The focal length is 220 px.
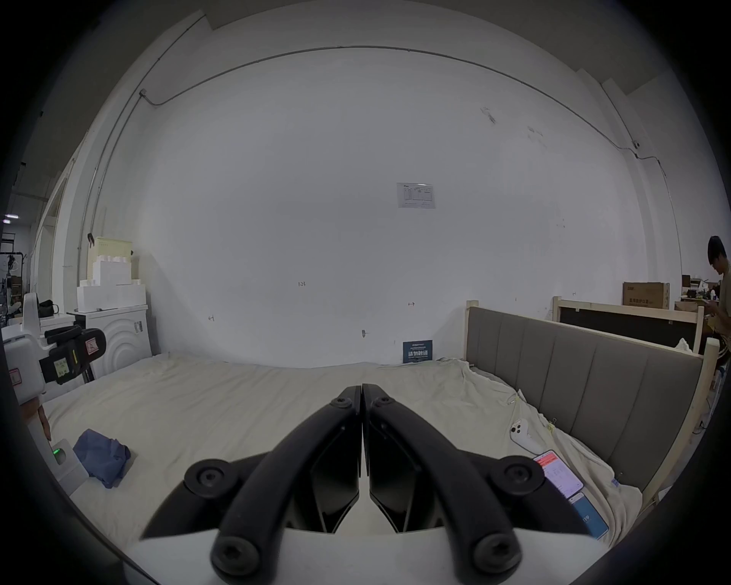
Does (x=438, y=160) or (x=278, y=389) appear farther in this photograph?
(x=438, y=160)

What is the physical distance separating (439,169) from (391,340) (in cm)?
109.2

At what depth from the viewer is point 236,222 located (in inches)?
44.54

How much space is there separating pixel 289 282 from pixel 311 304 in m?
0.180

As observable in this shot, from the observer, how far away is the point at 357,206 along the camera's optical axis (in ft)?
3.818

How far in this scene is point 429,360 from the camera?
1137 mm

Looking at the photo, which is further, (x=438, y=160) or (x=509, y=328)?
(x=438, y=160)

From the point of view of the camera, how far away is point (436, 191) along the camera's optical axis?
1177mm

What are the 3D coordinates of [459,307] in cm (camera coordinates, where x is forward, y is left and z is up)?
(120.4, -55.3, -8.5)

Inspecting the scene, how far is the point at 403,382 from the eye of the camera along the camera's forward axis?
892mm

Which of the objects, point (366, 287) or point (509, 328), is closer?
point (509, 328)

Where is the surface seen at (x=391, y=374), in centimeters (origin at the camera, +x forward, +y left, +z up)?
(99.7, -12.2, -39.2)

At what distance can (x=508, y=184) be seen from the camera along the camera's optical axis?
46.76 inches

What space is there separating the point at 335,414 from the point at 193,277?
5.116 ft

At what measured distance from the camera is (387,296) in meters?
1.188

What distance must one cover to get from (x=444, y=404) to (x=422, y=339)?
0.547 metres

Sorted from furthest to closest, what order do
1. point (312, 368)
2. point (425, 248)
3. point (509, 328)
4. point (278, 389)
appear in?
point (425, 248) → point (312, 368) → point (278, 389) → point (509, 328)

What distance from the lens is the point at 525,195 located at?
3.915 ft

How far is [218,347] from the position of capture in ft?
3.788

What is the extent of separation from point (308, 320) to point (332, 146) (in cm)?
107.2

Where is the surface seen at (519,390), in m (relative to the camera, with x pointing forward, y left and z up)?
(0.598, -0.549, -0.348)

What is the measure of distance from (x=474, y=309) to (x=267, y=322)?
114.8 centimetres

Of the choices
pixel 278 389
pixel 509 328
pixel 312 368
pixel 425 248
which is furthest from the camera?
pixel 425 248
